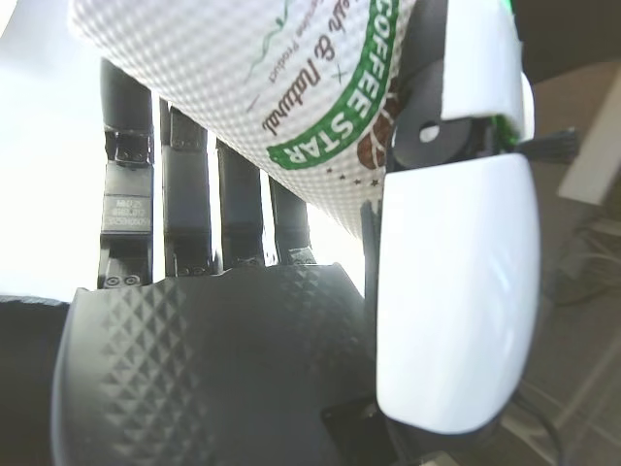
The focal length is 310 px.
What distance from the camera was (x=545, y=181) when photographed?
6.100ft
